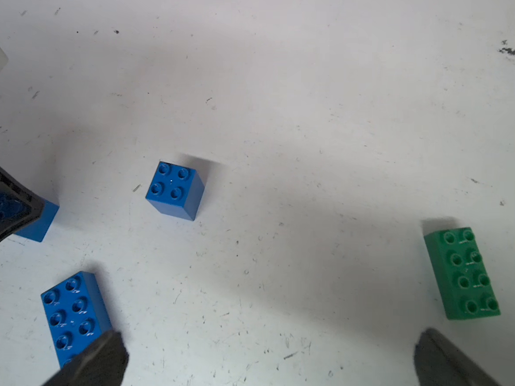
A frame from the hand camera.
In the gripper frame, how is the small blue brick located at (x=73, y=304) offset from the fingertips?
Left 5.8 inches, then down 3.6 inches, then forward 3.7 inches
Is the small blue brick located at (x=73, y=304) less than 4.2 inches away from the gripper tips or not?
Nope
